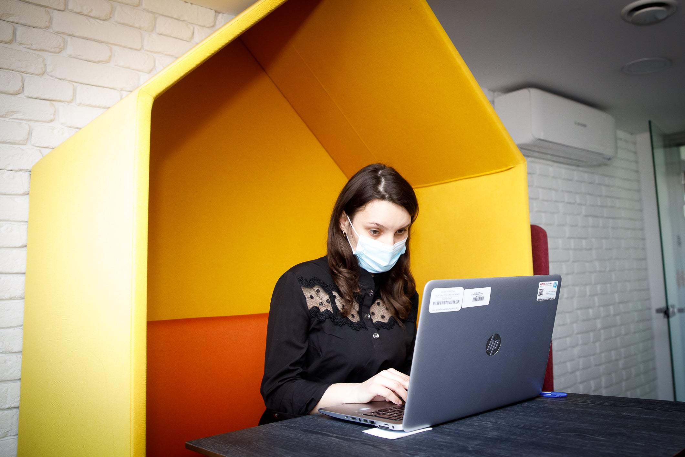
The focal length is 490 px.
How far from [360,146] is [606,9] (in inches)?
46.1

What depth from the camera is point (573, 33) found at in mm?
2229

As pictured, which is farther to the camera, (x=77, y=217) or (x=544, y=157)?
(x=544, y=157)

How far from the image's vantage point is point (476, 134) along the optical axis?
1.62 m

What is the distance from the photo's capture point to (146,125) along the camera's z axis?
99cm

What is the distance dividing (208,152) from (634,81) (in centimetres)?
247

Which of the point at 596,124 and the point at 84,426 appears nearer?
the point at 84,426

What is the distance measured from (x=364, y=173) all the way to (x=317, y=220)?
57 centimetres

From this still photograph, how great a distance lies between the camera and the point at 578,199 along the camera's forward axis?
10.7 feet

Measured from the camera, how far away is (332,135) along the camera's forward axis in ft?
6.65

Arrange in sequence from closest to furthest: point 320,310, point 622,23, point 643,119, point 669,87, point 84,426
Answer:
point 84,426 → point 320,310 → point 622,23 → point 669,87 → point 643,119

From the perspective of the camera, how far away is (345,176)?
85.9 inches

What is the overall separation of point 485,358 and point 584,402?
33 centimetres

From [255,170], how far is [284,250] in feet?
1.09

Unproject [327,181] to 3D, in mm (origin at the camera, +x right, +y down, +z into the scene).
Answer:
(-63, -205, 2123)

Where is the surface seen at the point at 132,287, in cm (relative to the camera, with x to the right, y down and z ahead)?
(-40, 11, 94)

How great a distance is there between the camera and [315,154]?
2.09 metres

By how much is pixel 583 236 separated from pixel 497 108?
111 cm

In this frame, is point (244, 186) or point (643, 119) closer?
point (244, 186)

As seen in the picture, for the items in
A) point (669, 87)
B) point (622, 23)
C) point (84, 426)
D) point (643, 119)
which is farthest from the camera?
point (643, 119)

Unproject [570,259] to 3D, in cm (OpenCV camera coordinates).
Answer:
(145, 19, 312)

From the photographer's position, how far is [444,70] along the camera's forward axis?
152cm

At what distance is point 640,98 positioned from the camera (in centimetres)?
310
